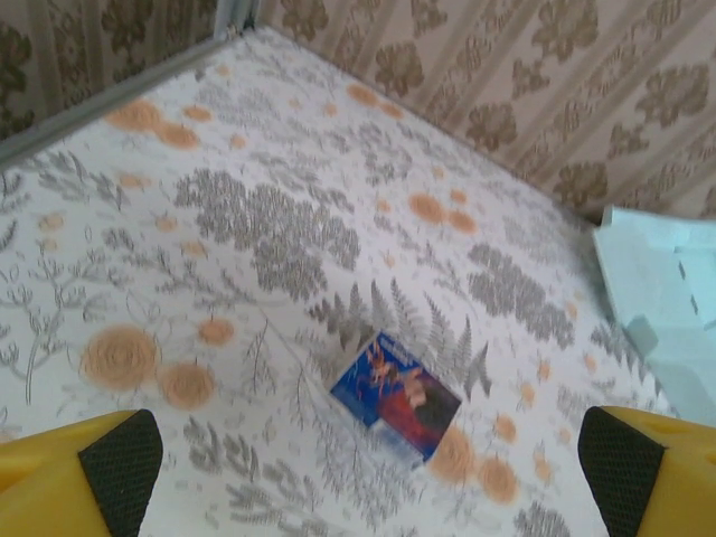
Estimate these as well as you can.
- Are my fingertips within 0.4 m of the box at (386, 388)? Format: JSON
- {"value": true}
